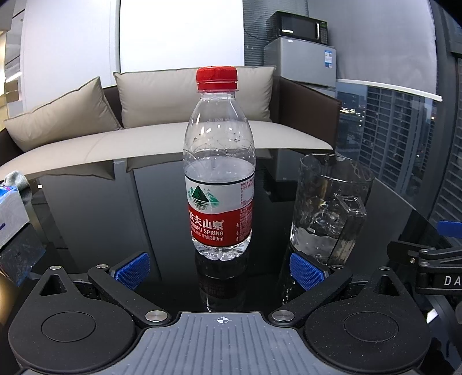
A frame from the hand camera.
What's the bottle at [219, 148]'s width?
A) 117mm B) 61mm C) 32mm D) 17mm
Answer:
B
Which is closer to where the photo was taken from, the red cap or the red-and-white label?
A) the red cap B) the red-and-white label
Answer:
A
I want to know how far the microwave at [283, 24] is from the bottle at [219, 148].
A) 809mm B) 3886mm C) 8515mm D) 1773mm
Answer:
D
